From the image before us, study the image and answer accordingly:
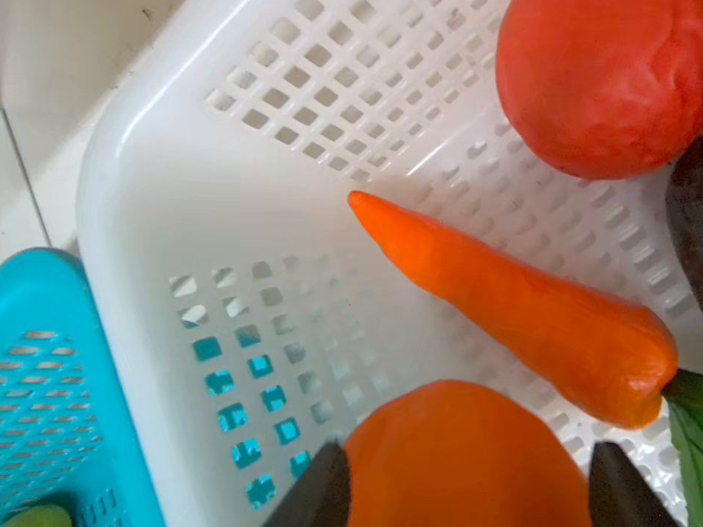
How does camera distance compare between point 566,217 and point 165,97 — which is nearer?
point 165,97

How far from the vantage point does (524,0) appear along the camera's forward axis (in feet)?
0.436

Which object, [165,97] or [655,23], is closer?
[655,23]

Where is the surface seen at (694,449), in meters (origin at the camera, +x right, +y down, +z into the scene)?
(0.099, 0.051, 0.134)

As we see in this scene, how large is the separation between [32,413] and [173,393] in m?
0.143

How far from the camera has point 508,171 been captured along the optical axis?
19.5 centimetres

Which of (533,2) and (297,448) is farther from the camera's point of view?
(297,448)

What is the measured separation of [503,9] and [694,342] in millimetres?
132

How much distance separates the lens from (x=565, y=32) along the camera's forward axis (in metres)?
0.122

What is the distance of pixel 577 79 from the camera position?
12.3 centimetres

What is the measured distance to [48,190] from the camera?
380mm

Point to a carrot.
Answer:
(518, 309)

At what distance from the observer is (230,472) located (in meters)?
0.152

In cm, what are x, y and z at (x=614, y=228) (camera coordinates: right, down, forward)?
(10.1, -1.2, 17.4)

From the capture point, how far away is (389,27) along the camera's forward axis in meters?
0.163

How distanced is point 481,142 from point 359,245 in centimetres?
6.6

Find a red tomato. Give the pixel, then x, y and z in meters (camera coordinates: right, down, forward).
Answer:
(614, 53), at (0.071, -0.053, 0.116)

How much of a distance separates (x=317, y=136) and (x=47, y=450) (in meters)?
0.212

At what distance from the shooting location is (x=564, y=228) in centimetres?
18.4
